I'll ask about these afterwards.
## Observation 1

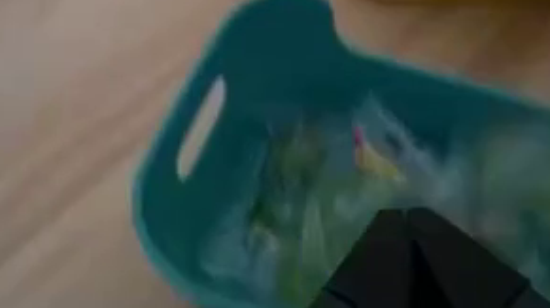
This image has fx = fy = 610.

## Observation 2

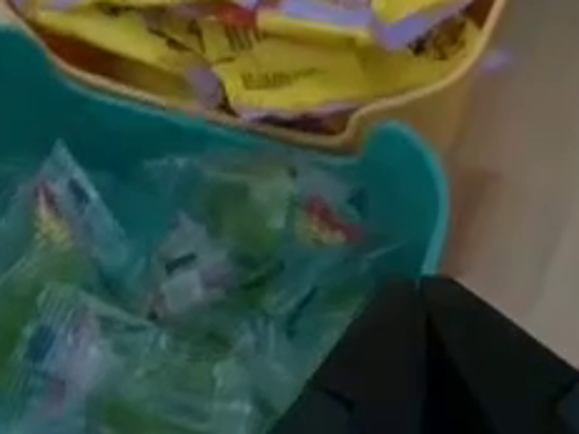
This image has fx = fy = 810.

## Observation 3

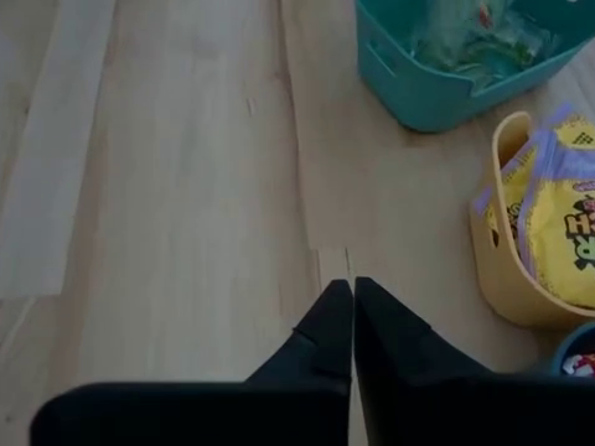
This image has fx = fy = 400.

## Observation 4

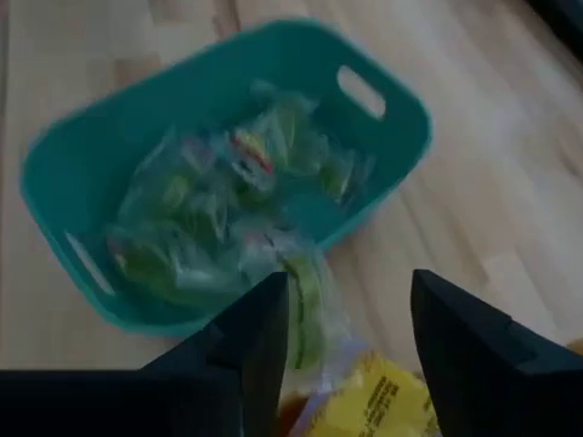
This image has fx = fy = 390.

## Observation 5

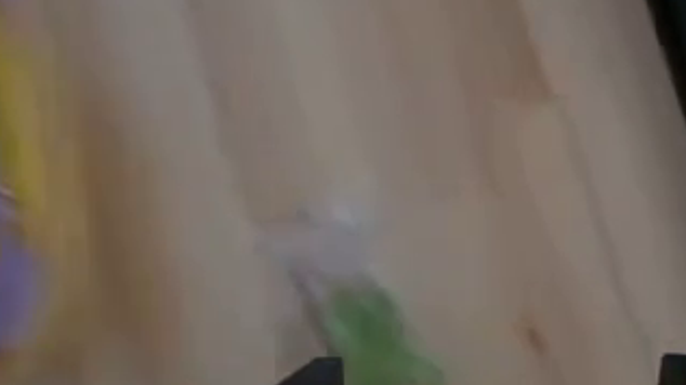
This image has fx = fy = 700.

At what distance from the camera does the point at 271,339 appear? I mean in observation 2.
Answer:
Roughly 20.4 centimetres
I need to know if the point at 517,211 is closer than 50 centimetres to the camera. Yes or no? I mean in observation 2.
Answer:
Yes
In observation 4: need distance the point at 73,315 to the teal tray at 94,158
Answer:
Roughly 7.3 centimetres
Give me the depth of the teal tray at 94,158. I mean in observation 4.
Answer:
Roughly 17.3 centimetres
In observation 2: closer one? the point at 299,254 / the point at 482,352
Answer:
The point at 482,352
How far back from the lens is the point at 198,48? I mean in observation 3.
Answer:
Roughly 30.5 centimetres
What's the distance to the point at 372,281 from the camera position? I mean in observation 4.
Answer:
Roughly 19.8 centimetres
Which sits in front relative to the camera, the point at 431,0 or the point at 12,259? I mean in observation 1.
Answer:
The point at 12,259
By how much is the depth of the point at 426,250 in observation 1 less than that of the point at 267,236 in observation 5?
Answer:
10.9 centimetres
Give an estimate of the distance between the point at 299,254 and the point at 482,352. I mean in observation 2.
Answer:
Roughly 13.3 centimetres
